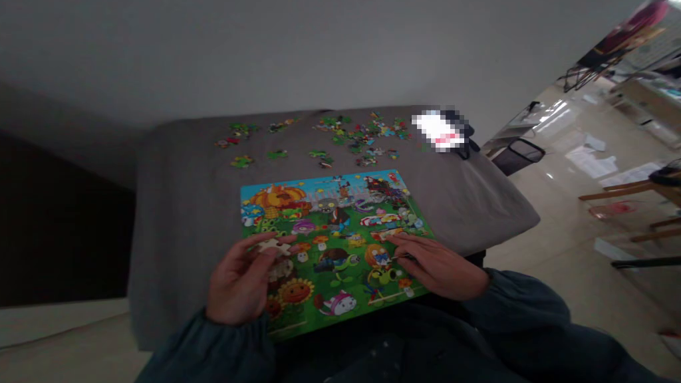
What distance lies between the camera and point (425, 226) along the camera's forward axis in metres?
0.370

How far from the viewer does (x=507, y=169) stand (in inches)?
52.23

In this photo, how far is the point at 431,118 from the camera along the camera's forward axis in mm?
540

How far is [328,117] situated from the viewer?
1.766 ft

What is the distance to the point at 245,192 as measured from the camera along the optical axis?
0.407m

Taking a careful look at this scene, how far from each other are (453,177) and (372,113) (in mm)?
308

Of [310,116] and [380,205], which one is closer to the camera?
[380,205]

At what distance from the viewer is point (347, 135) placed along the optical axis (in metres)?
0.507

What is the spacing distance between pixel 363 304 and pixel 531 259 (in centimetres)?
140.7

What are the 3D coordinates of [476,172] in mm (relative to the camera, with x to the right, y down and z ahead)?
(322, -60, 458)

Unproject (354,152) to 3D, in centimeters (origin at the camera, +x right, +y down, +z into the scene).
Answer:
(3.4, -11.7, 47.6)

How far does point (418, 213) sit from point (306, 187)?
0.731 feet

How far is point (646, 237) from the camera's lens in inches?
43.90

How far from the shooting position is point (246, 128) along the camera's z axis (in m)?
0.496

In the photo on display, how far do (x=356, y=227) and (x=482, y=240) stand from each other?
0.783ft

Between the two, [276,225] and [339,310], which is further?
[276,225]

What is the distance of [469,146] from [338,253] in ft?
1.492

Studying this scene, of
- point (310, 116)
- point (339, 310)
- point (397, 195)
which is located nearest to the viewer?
point (339, 310)

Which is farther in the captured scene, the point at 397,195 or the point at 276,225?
the point at 397,195

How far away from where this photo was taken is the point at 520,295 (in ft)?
0.722

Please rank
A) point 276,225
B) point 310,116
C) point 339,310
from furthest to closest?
1. point 310,116
2. point 276,225
3. point 339,310

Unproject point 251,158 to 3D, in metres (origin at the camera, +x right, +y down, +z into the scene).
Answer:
(-0.167, -0.085, 0.452)

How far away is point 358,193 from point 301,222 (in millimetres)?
124
